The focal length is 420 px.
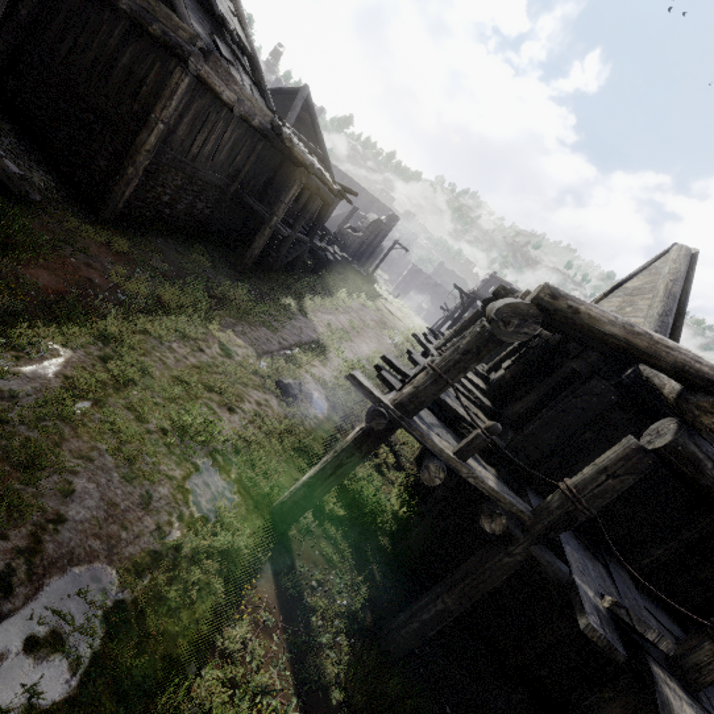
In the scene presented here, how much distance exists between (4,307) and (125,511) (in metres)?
4.00

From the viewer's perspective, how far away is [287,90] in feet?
76.7

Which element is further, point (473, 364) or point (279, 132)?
point (279, 132)

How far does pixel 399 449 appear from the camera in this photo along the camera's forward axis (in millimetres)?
12748

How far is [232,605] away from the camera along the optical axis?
543 cm

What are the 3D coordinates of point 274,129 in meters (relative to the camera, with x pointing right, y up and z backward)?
(-3.06, 8.42, -15.05)

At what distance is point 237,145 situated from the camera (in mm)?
14480

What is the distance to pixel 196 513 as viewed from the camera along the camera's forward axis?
5698 mm

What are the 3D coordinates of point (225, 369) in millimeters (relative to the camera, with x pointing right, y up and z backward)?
(-2900, -254, -9236)

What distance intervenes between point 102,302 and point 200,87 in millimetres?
7242

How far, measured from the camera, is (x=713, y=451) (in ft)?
17.0

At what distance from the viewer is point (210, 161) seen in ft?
45.0

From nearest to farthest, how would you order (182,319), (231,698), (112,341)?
(231,698) → (112,341) → (182,319)

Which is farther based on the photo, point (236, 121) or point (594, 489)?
point (236, 121)

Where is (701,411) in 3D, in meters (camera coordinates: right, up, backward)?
(4.04, -0.63, -5.11)

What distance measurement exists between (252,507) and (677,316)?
1197 centimetres

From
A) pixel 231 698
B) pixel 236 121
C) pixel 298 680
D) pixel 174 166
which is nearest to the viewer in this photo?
pixel 231 698

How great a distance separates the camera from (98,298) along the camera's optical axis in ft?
27.7

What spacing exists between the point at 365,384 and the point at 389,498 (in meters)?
4.98

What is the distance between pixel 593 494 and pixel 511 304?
257 cm

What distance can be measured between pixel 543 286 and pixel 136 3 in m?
12.7

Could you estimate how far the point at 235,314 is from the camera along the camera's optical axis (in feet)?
40.3

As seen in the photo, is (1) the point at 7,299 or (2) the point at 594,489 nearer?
(2) the point at 594,489
